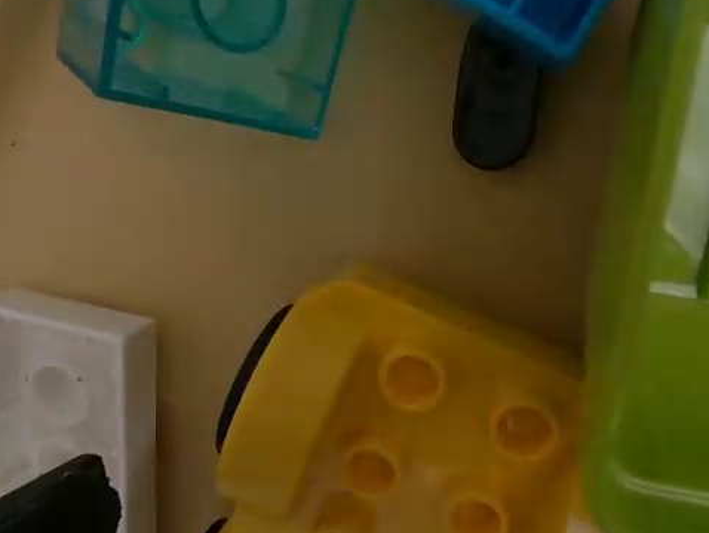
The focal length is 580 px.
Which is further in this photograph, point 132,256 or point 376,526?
point 132,256

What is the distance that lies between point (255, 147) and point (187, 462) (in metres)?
0.068

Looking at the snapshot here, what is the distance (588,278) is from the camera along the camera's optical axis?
0.089 metres

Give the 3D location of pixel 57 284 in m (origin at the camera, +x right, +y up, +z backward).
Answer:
(-0.059, -0.004, -0.118)

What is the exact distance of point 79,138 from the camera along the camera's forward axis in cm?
10.9

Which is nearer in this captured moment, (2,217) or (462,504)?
(462,504)

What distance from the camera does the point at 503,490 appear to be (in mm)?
77

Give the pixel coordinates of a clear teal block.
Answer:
(221, 6)

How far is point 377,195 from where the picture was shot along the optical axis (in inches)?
3.79

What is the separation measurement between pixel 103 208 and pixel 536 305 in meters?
0.081

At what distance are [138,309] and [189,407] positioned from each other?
0.022m

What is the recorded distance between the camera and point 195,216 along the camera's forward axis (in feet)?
0.349

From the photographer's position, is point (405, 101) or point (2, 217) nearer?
point (405, 101)

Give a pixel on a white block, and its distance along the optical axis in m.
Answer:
(66, 438), 0.112 m

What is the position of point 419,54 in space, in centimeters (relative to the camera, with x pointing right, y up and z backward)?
(1.0, 3.2, -8.9)

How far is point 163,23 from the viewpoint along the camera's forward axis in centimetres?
7.8

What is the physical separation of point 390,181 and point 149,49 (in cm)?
4.0

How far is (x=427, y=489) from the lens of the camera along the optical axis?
81mm

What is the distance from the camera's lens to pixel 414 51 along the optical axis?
8.9cm
